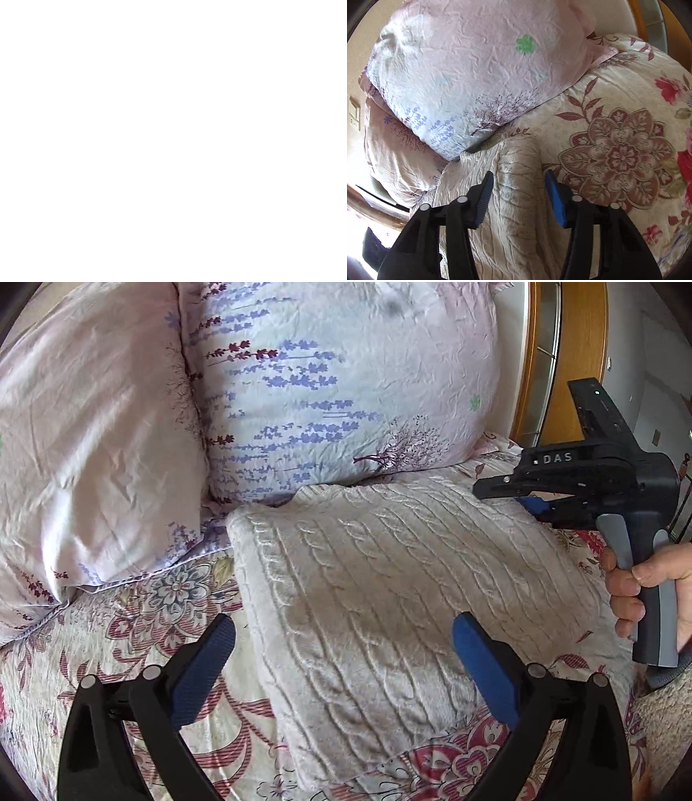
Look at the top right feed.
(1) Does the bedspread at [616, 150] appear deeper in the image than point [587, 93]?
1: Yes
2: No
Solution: 2
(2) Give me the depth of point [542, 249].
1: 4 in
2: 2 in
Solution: 1
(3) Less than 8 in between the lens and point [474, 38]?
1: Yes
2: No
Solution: 1
